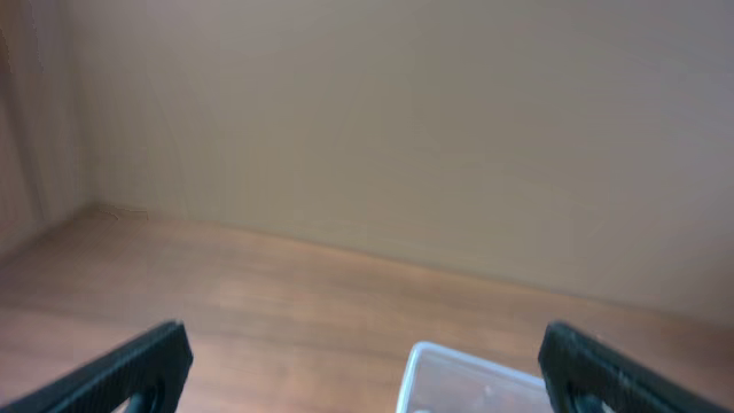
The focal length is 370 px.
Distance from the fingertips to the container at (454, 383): 424 millimetres.
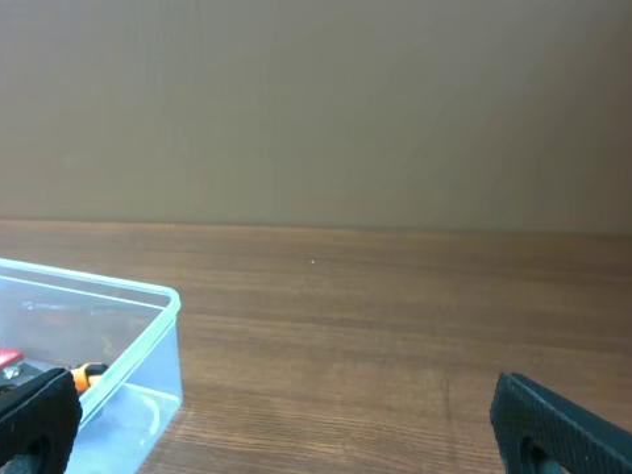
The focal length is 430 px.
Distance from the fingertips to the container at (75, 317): 346 millimetres.
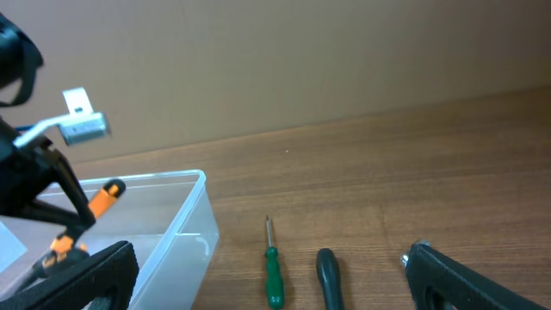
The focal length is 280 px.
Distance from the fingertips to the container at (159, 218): 333 millimetres.
